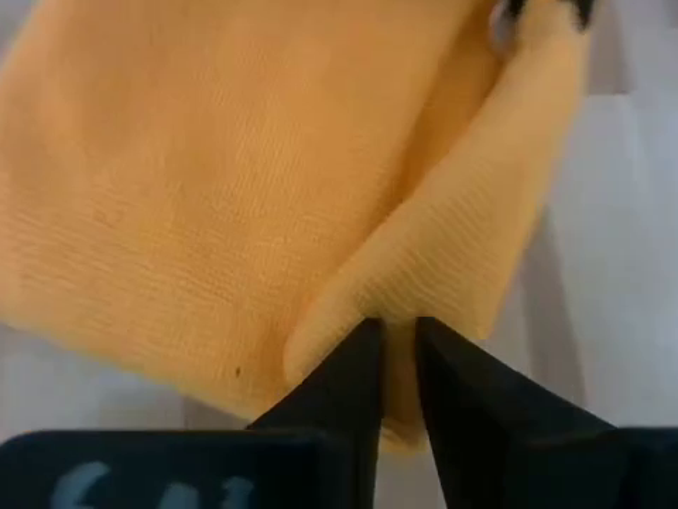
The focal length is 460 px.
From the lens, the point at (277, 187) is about 11.9 cm away.
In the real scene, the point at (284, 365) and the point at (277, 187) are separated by 4.5 cm, point to point.
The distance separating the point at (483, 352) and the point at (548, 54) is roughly 9.2 cm.
